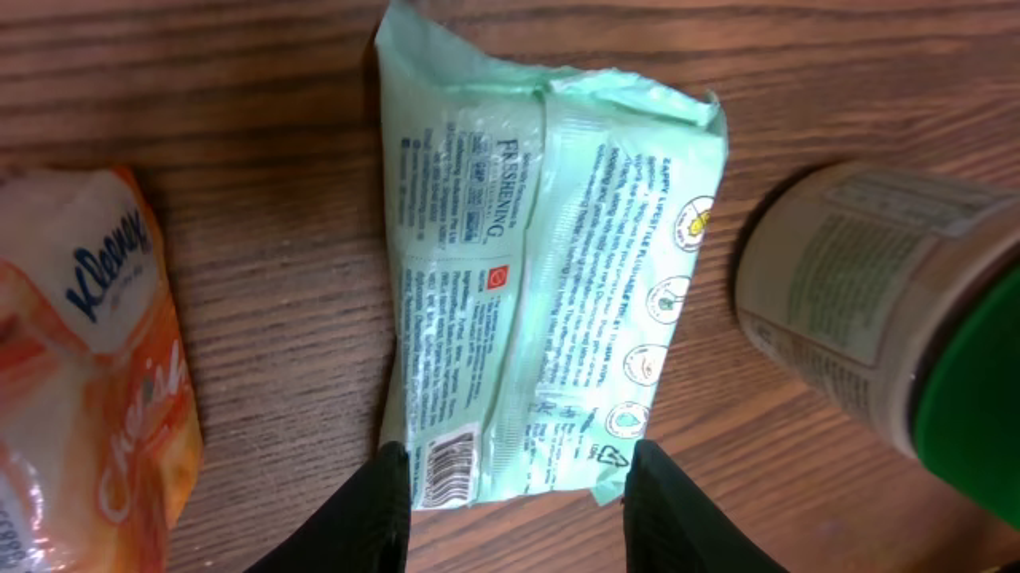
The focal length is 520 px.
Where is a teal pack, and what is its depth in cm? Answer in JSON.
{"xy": [553, 161], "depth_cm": 10.2}
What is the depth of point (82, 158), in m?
0.100
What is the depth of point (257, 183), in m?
0.112
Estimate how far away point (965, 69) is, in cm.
15.5
